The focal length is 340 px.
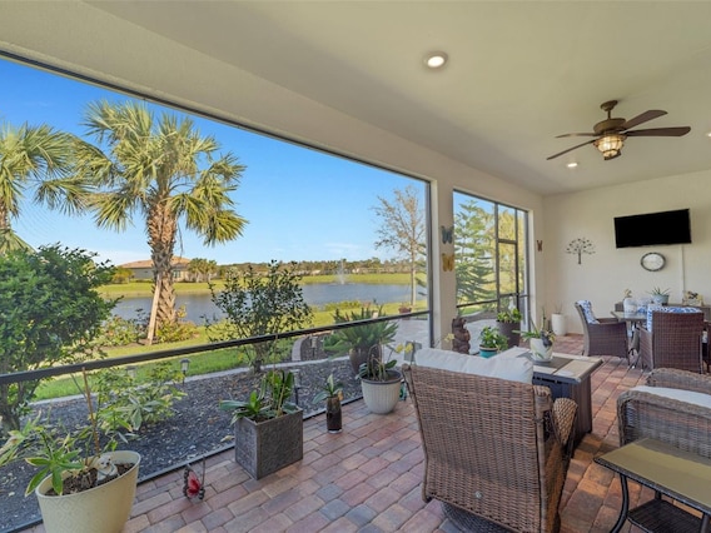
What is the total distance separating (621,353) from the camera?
4.65m

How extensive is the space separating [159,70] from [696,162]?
7331mm

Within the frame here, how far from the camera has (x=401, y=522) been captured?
6.45 ft

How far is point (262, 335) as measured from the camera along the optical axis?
2981mm

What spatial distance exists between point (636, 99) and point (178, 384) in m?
4.80

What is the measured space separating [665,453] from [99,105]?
3887 mm

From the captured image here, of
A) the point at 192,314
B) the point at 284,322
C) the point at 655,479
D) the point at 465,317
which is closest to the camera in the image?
the point at 655,479

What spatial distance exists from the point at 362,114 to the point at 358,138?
0.24 m

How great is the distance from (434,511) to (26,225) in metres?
2.95

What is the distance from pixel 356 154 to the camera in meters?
3.69

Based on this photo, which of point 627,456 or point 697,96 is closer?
point 627,456

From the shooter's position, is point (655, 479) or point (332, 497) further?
point (332, 497)

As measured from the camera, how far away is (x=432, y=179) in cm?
464

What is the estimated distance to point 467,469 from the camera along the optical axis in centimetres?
183

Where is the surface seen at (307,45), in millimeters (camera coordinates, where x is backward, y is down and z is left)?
(-2476, -1608, 345)

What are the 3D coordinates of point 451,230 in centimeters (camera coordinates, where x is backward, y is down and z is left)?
(-484, -52, -140)

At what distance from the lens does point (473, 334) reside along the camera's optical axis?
542 centimetres

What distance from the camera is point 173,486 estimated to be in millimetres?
2393

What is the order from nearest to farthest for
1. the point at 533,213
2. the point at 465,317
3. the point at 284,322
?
1. the point at 284,322
2. the point at 465,317
3. the point at 533,213

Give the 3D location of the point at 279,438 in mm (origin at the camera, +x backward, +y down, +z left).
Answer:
(-2550, 1285, 560)

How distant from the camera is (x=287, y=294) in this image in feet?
10.5

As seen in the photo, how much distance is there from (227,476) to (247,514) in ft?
1.61

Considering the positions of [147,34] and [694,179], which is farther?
[694,179]
